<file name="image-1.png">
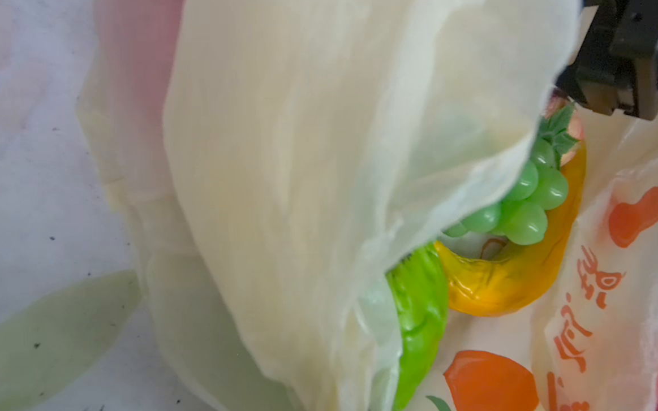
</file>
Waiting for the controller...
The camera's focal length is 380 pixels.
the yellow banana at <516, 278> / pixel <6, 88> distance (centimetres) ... 21.9
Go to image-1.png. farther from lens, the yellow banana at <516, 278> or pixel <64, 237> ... yellow banana at <516, 278>
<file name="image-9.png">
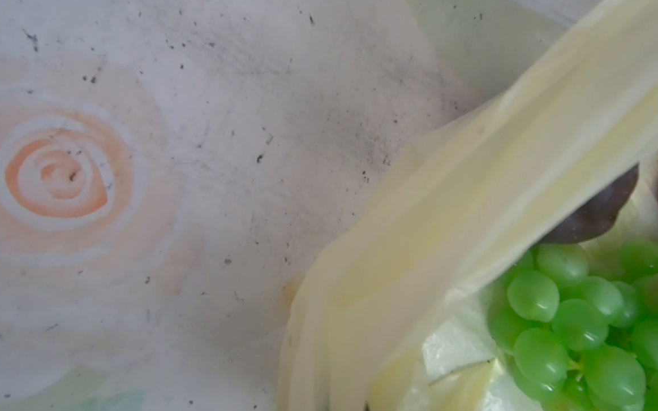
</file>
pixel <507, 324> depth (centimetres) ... 15.6
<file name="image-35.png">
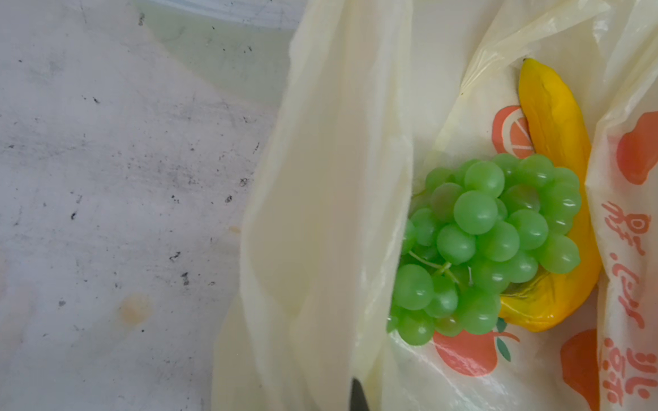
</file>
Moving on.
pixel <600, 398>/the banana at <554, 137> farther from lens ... banana at <554, 137>
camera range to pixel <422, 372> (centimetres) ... 20.1
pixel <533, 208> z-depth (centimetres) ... 19.1
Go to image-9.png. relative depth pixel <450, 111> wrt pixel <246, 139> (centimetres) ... 3.1
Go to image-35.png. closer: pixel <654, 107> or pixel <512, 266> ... pixel <512, 266>
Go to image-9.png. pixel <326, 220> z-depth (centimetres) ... 14.6
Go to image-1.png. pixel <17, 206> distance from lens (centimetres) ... 11.7
